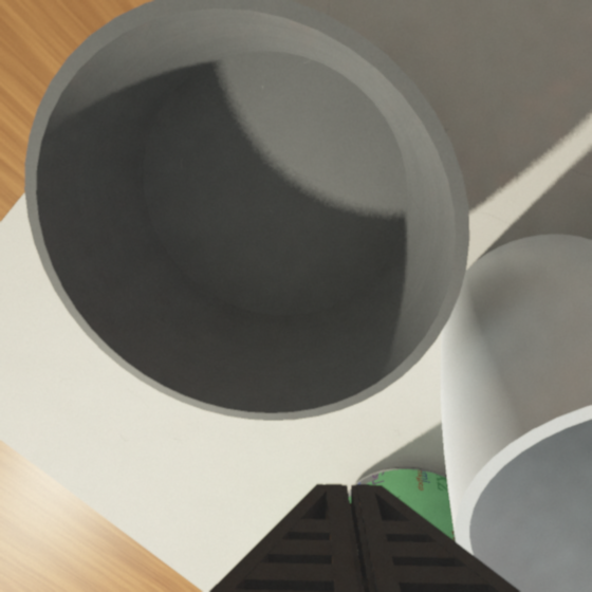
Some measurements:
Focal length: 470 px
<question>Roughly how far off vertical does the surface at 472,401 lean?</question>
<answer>2 degrees</answer>
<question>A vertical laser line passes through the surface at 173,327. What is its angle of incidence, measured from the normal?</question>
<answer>78 degrees</answer>
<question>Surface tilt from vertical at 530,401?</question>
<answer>0 degrees</answer>
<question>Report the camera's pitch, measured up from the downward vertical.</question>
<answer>31 degrees</answer>
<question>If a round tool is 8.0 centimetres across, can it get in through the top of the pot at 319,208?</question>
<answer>Yes</answer>
